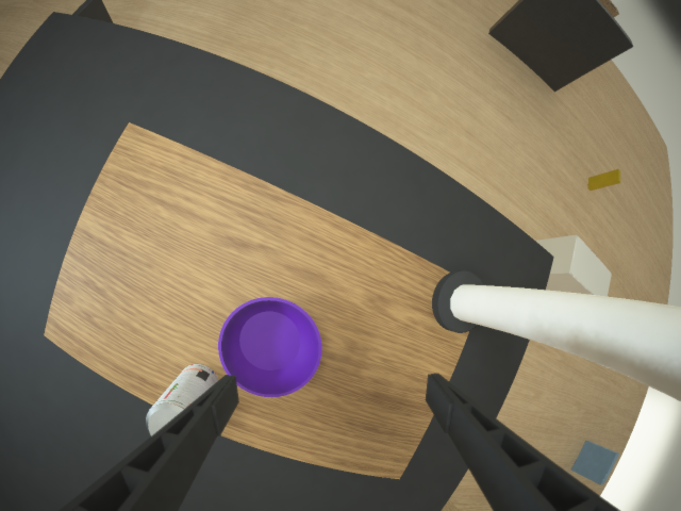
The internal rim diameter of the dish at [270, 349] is 0.110 metres.
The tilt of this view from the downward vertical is 14°.
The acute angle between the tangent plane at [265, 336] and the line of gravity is 90°.
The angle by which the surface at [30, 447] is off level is 0°.
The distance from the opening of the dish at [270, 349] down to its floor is 0.040 metres.
